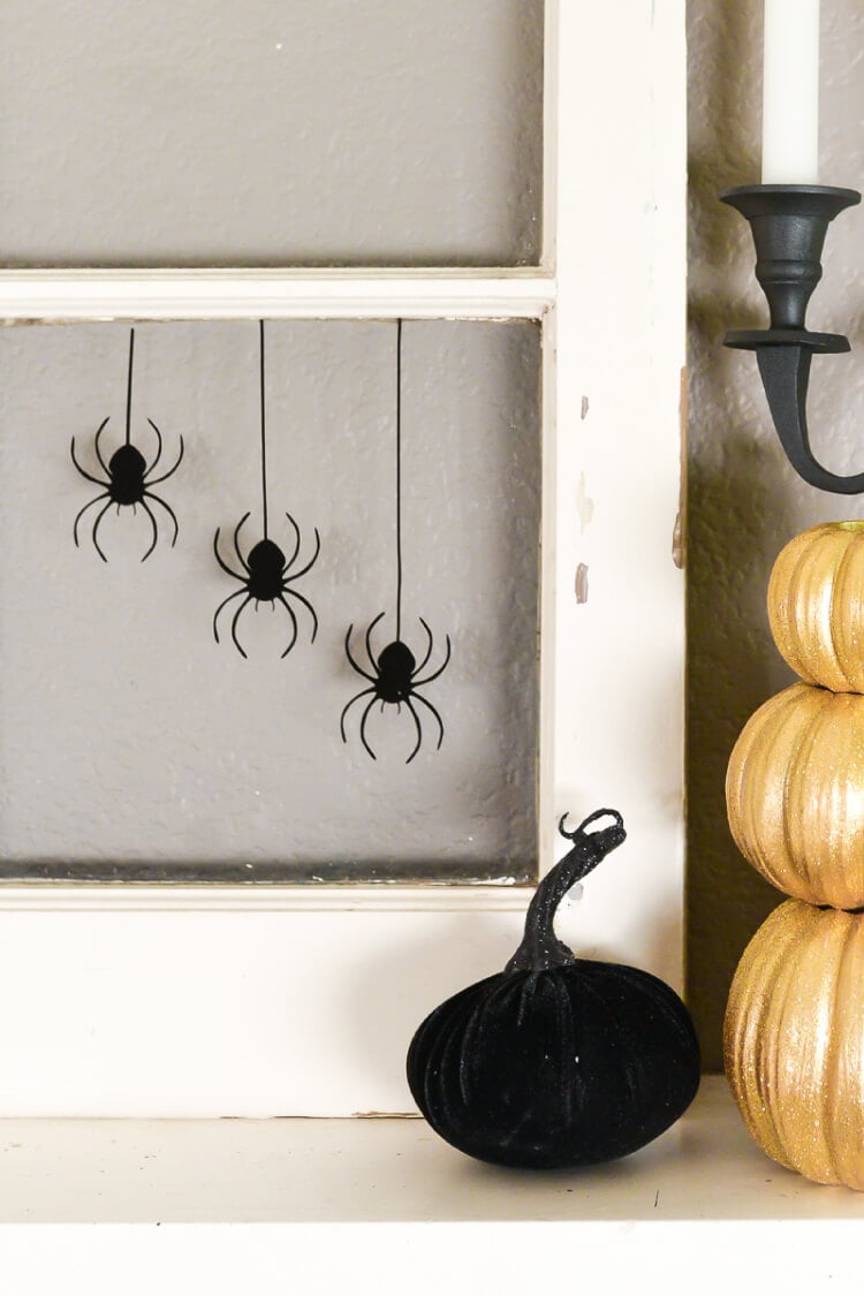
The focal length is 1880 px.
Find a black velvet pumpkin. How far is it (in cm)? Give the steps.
Position in the image: (555, 1046)
Edge pixels: (491, 1160), (623, 826)
Span in the image = sqrt((623 - 491)^2 + (1160 - 826)^2) = 359 px
True span: about 13.6 cm
Depth = focal length * true span / span in the image = 1880 * 13.6 / 359 = 71.2 cm
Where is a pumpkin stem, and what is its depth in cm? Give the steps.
Position in the image: (558, 888)
Edge pixels: (522, 971), (605, 810)
Span in the image = sqrt((605 - 522)^2 + (971 - 810)^2) = 181 px
True span: about 7.1 cm
Depth = focal length * true span / span in the image = 1880 * 7.1 / 181 = 73.7 cm
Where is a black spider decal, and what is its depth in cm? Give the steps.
Position in the image: (126, 475)
Edge pixels: (105, 560), (131, 330)
Span in the image = sqrt((131 - 105)^2 + (560 - 330)^2) = 231 px
True span: about 9.9 cm
Depth = focal length * true span / span in the image = 1880 * 9.9 / 231 = 80.6 cm
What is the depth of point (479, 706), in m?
0.81
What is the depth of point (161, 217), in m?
0.81
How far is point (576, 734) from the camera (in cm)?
79.0
